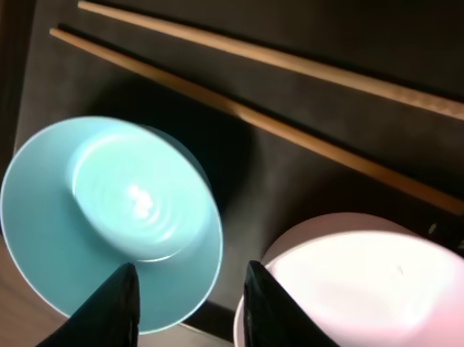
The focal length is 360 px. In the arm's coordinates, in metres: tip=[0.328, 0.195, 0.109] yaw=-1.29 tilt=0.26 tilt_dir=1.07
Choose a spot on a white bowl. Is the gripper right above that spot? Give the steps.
White bowl: at (394, 295)
Spot straight below the gripper: (226, 174)
Error right in the image: about 0.096 m
Error up in the image: about -0.063 m
Image right, in the arm's axes = (cos(yaw), sin(yaw)) = (cos(-1.29), sin(-1.29)) = (0.277, -0.961)
Image up, in the arm's axes = (-sin(yaw), cos(yaw)) = (0.961, 0.277)
Move = error right * image right + error up * image up = 0.096 * (0.277, -0.961) + (-0.063) * (0.961, 0.277) = (-0.034, -0.110) m
Goal = tip + move = (0.328, 0.195) + (-0.034, -0.110) = (0.294, 0.085) m
Distance to move = sqrt((-0.034)^2 + (-0.110)^2) = 0.115 m
Lined up (within 0.02 m)? 0.115 >= 0.02, so no
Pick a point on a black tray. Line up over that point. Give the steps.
Black tray: at (433, 28)
Spot straight below the gripper: (226, 174)
Error right in the image: about 0.096 m
Error up in the image: about 0.079 m
Image right, in the arm's axes = (cos(yaw), sin(yaw)) = (cos(-1.29), sin(-1.29)) = (0.277, -0.961)
Image up, in the arm's axes = (-sin(yaw), cos(yaw)) = (0.961, 0.277)
Move = error right * image right + error up * image up = 0.096 * (0.277, -0.961) + 0.079 * (0.961, 0.277) = (0.103, -0.070) m
Goal = tip + move = (0.328, 0.195) + (0.103, -0.070) = (0.431, 0.125) m
Distance to move = sqrt(0.103^2 + (-0.070)^2) = 0.125 m
Lined up before moving (within 0.02 m)? 0.125 >= 0.02, so no
